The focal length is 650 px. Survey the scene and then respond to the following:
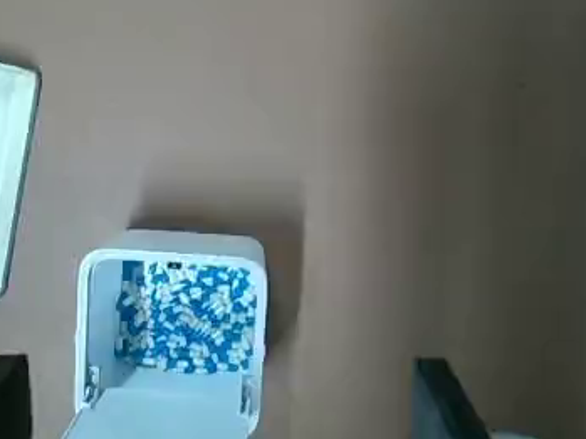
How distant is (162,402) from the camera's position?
21.26 inches

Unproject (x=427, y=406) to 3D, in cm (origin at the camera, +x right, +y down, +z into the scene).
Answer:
(2.5, 3.5, 12.8)

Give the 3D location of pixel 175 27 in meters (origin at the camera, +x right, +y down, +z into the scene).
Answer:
(-0.111, -0.181, 0.598)

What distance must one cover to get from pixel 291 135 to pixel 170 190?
12.7 cm

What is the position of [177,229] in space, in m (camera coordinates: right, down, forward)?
(-0.112, 0.009, 0.628)

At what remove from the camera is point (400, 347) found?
25.71 inches

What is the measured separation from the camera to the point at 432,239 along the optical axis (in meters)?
0.64

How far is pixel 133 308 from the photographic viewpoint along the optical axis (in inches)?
24.93

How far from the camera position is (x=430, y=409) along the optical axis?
0.408 feet

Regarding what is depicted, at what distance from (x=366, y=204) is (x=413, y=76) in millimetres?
129

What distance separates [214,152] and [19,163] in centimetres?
18.8

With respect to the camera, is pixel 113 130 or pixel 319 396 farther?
pixel 319 396

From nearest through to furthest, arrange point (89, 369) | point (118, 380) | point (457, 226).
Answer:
point (89, 369), point (118, 380), point (457, 226)

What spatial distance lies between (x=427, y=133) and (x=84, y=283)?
33.8cm

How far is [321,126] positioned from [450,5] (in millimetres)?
166

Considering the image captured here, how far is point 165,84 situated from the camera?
0.61m

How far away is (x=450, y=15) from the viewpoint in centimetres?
60.5

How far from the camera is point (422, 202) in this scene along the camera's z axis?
632 mm

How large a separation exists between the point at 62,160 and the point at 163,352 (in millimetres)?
209

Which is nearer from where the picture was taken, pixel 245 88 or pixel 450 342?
pixel 245 88

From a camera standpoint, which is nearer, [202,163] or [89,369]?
[89,369]

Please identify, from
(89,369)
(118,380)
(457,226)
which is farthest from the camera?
(457,226)

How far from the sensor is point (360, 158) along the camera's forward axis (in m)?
0.62
